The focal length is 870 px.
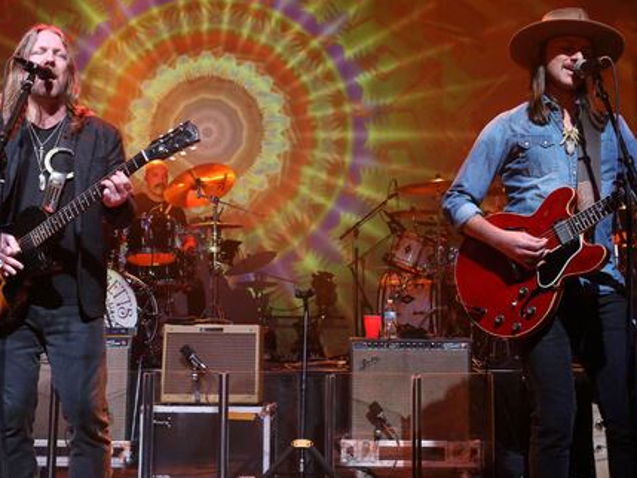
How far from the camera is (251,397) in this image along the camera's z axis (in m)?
5.54

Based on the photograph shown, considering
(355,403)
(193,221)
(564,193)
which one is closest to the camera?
(564,193)

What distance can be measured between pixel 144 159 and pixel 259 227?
20.3 ft

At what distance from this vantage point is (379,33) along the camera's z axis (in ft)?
32.6

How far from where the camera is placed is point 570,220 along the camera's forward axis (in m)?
3.24

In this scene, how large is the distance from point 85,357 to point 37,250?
1.58 feet

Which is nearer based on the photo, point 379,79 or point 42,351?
point 42,351

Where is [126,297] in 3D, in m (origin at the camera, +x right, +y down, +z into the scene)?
(-1.72, 0.53, 7.85)

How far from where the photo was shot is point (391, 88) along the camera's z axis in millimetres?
9911

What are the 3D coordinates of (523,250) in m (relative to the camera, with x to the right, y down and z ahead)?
(0.77, 0.04, 3.24)

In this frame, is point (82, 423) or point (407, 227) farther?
point (407, 227)

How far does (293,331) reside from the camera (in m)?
9.82

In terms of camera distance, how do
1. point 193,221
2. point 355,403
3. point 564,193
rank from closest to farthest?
point 564,193
point 355,403
point 193,221

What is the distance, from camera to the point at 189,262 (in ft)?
29.0

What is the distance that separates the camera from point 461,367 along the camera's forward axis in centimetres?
566

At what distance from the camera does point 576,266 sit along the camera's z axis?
10.5 feet

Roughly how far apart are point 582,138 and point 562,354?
846mm

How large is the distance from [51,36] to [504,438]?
367cm

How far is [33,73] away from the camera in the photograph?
3307 millimetres

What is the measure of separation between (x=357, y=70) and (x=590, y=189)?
685cm

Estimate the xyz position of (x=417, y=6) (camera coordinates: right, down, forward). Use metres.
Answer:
(1.14, -2.67, 9.91)

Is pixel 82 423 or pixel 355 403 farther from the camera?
pixel 355 403

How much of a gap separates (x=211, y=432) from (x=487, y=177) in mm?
2866
